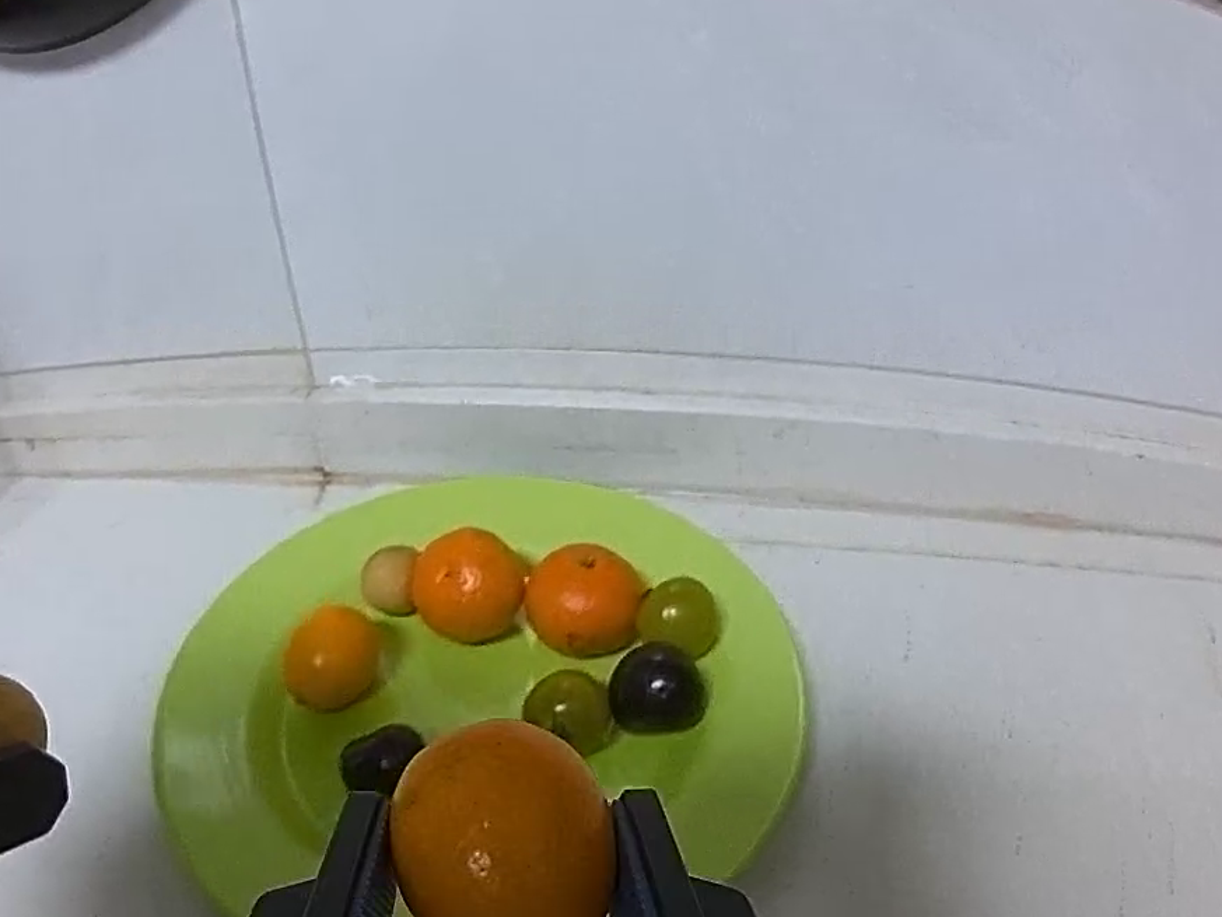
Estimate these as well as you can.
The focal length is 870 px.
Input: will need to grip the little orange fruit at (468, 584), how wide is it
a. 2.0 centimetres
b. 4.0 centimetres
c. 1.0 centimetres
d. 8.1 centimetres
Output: b. 4.0 centimetres
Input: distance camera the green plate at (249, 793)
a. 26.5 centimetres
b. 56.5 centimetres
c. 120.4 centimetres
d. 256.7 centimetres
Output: a. 26.5 centimetres
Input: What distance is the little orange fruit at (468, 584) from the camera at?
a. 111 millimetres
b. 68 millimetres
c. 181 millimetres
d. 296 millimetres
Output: d. 296 millimetres
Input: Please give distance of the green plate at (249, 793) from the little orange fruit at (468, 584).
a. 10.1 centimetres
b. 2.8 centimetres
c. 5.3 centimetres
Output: a. 10.1 centimetres
